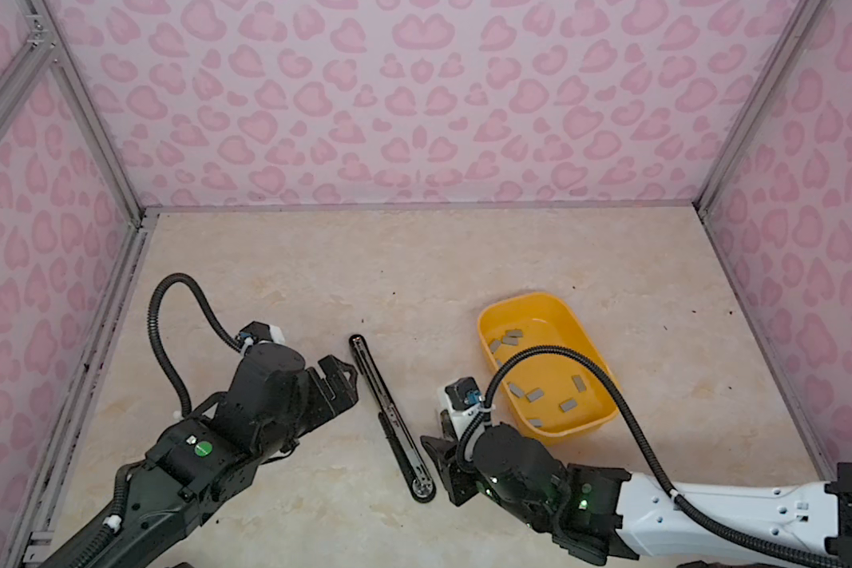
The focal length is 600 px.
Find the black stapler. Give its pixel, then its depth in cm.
(418, 480), 85.3 cm
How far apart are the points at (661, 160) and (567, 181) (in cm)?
18.5
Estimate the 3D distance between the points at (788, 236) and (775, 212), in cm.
5.4
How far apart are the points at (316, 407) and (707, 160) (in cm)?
95.0
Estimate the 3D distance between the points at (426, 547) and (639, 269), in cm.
64.9
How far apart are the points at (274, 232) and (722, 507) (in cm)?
90.9
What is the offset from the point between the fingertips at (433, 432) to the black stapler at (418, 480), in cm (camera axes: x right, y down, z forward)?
-1.7, 8.1, 4.4
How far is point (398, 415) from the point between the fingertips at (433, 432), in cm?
12.9
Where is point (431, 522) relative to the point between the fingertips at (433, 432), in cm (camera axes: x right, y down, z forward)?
0.0, 13.7, 3.5
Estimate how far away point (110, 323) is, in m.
1.086
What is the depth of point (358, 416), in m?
0.945
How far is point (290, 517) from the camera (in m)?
0.845
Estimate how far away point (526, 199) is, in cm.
126.2
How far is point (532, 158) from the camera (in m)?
1.188
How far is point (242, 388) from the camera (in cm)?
58.3
